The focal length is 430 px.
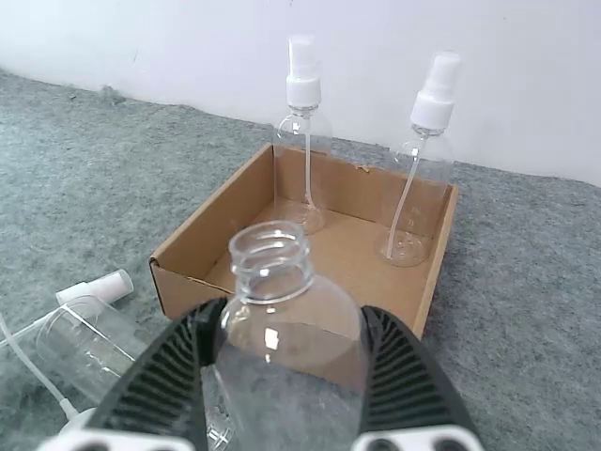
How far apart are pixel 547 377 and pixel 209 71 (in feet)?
1.34

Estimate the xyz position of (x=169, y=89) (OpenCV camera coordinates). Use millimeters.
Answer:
(-147, -154, 494)

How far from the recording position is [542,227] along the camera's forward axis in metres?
0.33

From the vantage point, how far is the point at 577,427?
215 mm

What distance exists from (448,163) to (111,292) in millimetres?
228

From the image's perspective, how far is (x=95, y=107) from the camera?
0.50 m

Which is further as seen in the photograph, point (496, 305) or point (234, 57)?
point (234, 57)

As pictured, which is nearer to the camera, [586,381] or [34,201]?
[586,381]

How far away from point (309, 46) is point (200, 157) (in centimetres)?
18.8

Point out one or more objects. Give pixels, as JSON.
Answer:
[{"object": "uncapped bottle", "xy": [274, 258]}]

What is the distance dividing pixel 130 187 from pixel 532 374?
0.34 metres

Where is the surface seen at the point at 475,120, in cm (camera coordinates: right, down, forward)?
(16.9, -9.7, 40.3)

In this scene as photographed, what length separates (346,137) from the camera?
0.46 m

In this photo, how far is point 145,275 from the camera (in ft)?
0.99

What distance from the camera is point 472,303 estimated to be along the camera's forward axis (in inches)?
10.88

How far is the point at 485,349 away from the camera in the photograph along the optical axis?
250 millimetres

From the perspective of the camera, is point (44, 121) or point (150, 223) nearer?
point (150, 223)

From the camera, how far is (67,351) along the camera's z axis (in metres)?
0.24
